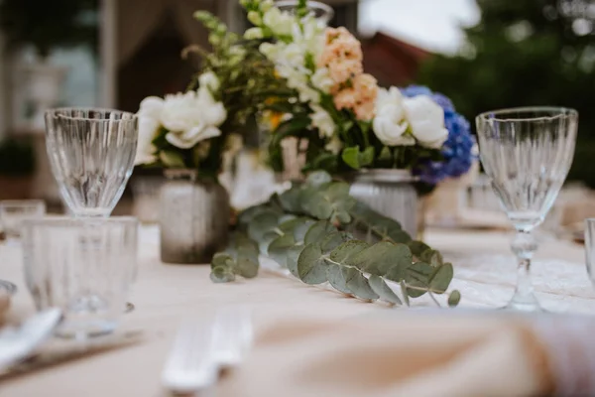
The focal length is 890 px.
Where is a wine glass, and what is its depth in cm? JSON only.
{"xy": [528, 175], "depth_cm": 67.9}
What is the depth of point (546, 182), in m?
0.679
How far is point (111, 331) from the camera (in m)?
0.567
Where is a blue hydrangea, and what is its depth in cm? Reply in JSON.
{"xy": [452, 144], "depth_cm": 92.8}
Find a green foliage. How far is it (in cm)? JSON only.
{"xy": [334, 245], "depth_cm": 71.8}
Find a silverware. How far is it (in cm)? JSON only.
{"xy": [207, 350], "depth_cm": 51.6}
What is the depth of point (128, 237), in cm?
57.2
